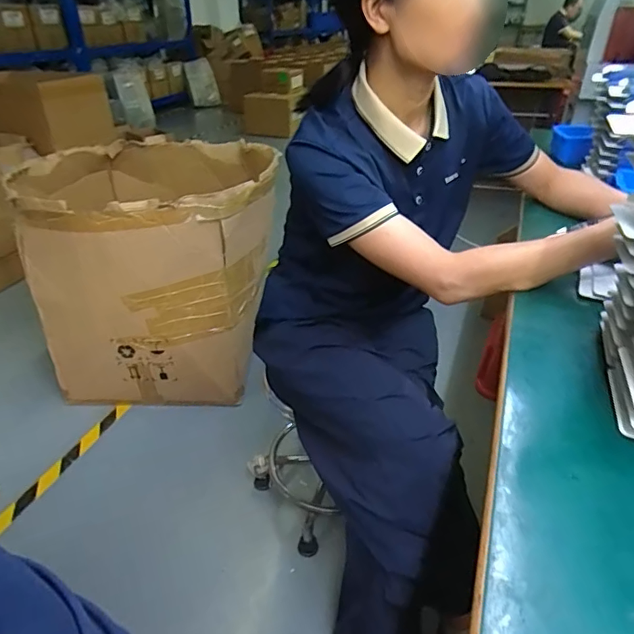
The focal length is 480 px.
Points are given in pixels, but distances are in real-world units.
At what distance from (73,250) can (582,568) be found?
1.176 metres

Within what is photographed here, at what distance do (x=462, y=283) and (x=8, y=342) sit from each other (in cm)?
165.8

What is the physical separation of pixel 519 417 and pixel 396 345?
448mm

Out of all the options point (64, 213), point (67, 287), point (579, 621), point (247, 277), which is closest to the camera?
point (579, 621)

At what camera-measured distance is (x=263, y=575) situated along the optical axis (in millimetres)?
1059

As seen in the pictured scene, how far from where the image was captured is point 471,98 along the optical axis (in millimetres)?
790

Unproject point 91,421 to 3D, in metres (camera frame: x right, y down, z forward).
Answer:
(-0.656, 0.305, 1.391)

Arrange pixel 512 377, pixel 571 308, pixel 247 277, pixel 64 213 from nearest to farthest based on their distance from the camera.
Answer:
pixel 512 377
pixel 571 308
pixel 64 213
pixel 247 277

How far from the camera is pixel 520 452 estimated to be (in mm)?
410

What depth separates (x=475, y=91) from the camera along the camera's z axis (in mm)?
787

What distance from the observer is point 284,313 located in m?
0.902

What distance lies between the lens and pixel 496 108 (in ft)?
2.636

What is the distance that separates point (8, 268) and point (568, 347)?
6.672 feet

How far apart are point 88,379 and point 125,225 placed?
1.704 feet

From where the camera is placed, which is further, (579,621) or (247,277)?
(247,277)

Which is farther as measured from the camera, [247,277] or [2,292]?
[2,292]

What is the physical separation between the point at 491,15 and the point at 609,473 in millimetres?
566

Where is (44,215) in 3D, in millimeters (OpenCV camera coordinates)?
(-635, -236, 1116)

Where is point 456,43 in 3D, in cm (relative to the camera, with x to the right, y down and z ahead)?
(18.3, -35.9, 64.3)

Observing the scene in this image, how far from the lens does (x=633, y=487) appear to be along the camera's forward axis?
14.86 inches

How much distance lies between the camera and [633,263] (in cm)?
44.7

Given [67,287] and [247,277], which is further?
[247,277]

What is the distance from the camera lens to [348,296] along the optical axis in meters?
0.863
